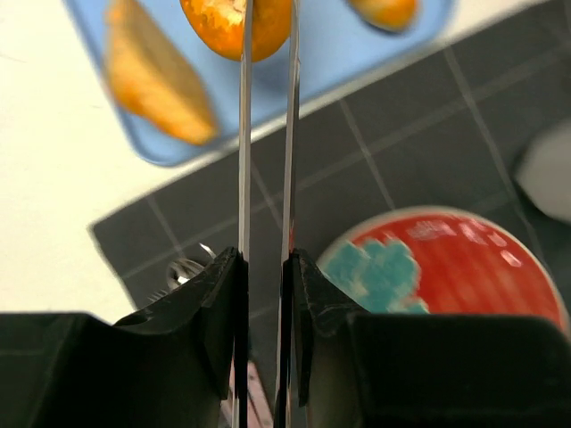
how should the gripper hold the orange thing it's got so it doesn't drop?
keep a steady, gentle grip
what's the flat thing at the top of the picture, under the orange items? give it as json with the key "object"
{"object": "blue tray"}
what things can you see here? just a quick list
blue tray, orange items, dark checked cloth, red round object, metal utensil, gripper
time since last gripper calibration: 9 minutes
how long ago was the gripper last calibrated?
9 minutes
Estimate depth: the point at 214,25. Measure in cm. Return JSON.
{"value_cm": 21.1}
